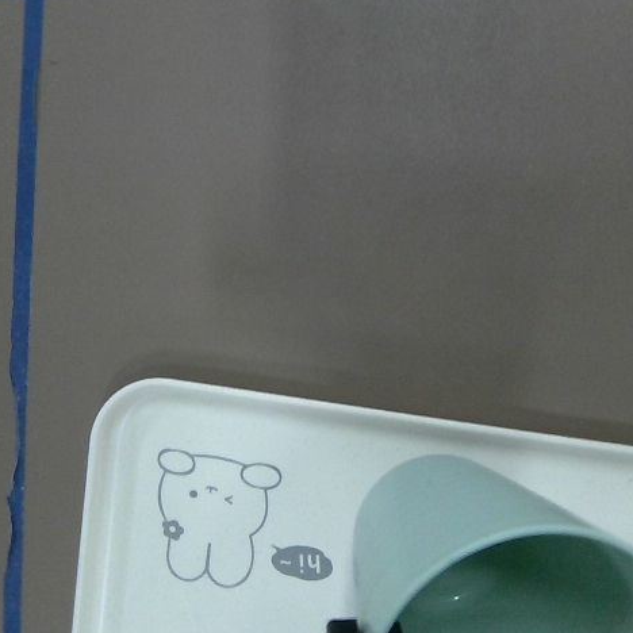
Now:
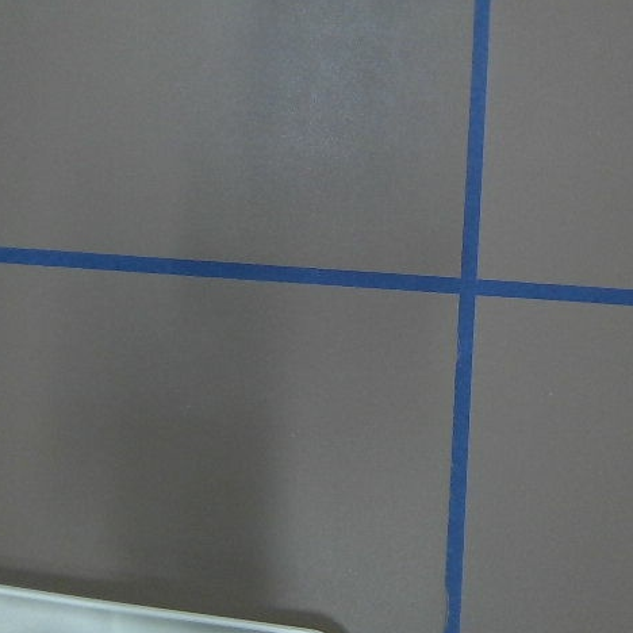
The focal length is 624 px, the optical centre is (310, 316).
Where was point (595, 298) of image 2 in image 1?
out of view
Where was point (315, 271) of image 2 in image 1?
out of view
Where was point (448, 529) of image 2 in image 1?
out of view
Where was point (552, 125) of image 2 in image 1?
out of view
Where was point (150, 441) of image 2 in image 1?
[480, 208]
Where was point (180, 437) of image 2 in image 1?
[523, 201]
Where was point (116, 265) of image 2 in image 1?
out of view
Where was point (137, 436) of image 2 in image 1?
[461, 202]
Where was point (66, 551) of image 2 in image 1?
[372, 356]
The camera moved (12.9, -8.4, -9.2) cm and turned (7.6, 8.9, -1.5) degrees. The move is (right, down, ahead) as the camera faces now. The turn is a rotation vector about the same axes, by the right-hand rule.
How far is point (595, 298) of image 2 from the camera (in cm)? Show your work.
Match in image 1: out of view, so can't triangulate
Depth ≈ 38.5 cm
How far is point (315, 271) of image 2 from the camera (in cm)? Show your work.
Match in image 1: out of view, so can't triangulate
Depth ≈ 38.7 cm
